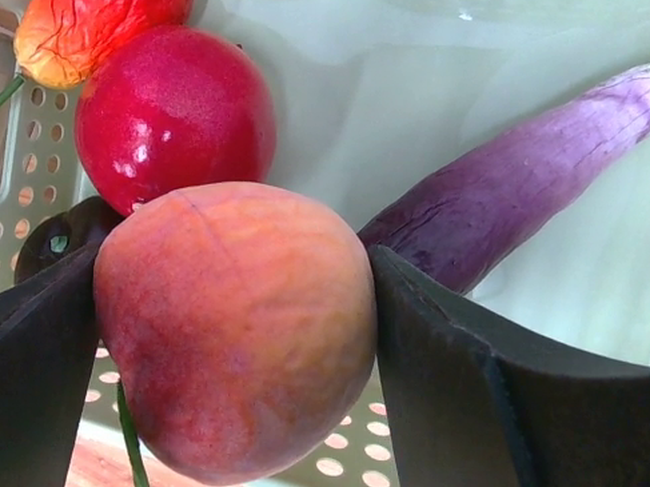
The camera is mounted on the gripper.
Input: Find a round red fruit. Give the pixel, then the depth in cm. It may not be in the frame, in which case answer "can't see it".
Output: 174,114, 17.5 centimetres
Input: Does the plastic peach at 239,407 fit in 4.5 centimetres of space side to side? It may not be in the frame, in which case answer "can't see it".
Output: nope
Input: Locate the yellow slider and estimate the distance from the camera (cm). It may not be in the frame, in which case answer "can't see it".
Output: can't see it
